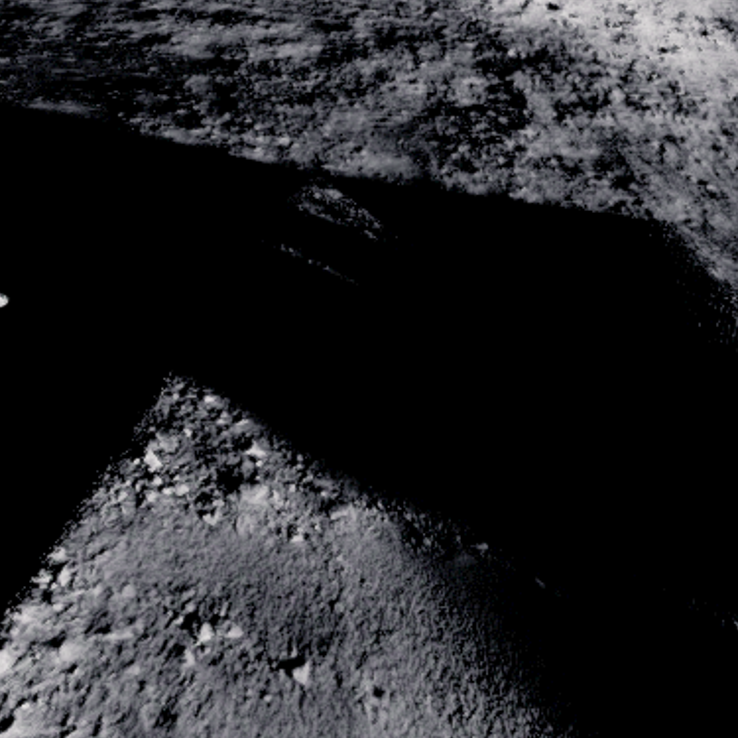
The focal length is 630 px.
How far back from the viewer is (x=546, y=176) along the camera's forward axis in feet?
33.9

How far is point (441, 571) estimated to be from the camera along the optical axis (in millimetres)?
1716

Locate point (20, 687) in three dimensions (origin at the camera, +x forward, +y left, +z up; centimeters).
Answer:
(92, 55, -50)

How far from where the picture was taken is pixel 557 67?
1563 centimetres

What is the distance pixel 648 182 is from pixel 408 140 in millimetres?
4863

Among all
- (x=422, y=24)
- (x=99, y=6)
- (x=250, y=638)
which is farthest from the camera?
(x=422, y=24)

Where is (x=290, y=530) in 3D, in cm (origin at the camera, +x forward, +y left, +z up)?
(156, 21, -40)

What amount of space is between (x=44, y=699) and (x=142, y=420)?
85cm

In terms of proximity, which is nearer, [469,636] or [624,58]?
[469,636]

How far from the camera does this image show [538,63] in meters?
15.3

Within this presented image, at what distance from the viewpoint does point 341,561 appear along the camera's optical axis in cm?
155

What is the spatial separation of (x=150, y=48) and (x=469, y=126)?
535 centimetres

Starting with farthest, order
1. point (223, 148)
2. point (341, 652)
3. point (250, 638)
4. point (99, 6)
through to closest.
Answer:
point (99, 6), point (223, 148), point (341, 652), point (250, 638)

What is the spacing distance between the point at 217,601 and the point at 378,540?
553 mm

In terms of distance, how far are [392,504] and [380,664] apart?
594 mm

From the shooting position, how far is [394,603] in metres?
1.52

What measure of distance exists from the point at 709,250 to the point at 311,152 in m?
5.65

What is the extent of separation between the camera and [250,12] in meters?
11.5

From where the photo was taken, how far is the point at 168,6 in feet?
34.3

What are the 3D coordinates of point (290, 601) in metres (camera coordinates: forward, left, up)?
(1.36, 0.18, -0.50)

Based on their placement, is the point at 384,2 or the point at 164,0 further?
the point at 384,2

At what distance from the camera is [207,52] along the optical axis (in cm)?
973

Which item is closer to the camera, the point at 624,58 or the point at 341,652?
the point at 341,652
